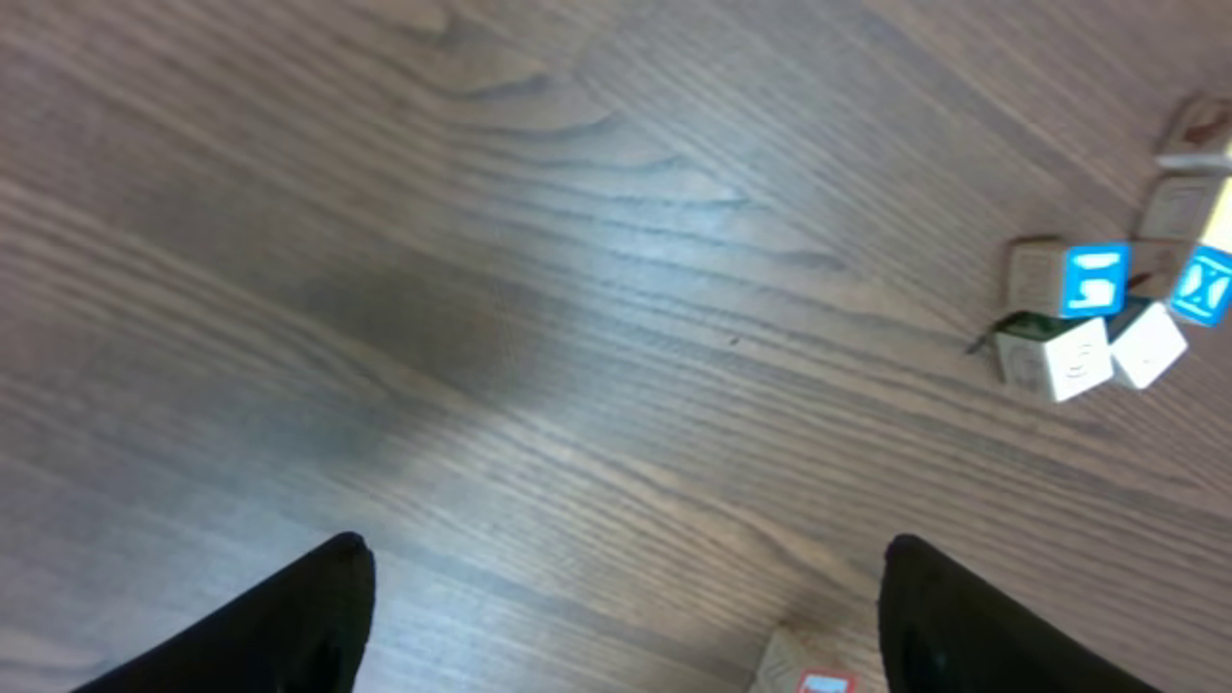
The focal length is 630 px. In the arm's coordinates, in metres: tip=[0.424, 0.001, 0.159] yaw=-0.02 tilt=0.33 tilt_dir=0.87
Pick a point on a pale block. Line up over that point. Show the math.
Pale block: at (1148, 343)
Where the gripper would land: (530, 350)
Error right in the picture ≈ 0.270 m
Error up in the picture ≈ -0.001 m
Picture right, in the arm's axes = (cos(yaw), sin(yaw)) = (cos(-0.02), sin(-0.02)) = (1.000, -0.020)
Picture up, in the arm's axes = (-sin(yaw), cos(yaw)) = (0.020, 1.000)
Move = error right × picture right + error up × picture up = 0.270 × (1.000, -0.020) + (-0.001) × (0.020, 1.000) = (0.270, -0.006) m
Goal = tip + move = (0.424, 0.001) + (0.270, -0.006) = (0.694, -0.005) m
Length of the move = √(0.270² + (-0.006)²) = 0.270 m
Already lined up (within 0.02 m)? 0.270 ≥ 0.02, so no
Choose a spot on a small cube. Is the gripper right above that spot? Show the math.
Small cube: at (1067, 278)
Where the gripper would land: (530, 350)
Error right in the picture ≈ 0.220 m
Error up in the picture ≈ 0.029 m
Picture right, in the arm's axes = (cos(yaw), sin(yaw)) = (cos(-0.02), sin(-0.02)) = (1.000, -0.020)
Picture up, in the arm's axes = (-sin(yaw), cos(yaw)) = (0.020, 1.000)
Move = error right × picture right + error up × picture up = 0.220 × (1.000, -0.020) + 0.029 × (0.020, 1.000) = (0.221, 0.025) m
Goal = tip + move = (0.424, 0.001) + (0.221, 0.025) = (0.645, 0.026) m
Length of the move = √(0.221² + 0.025²) = 0.222 m
Lined up (within 0.02 m)? 0.222 ≥ 0.02, so no
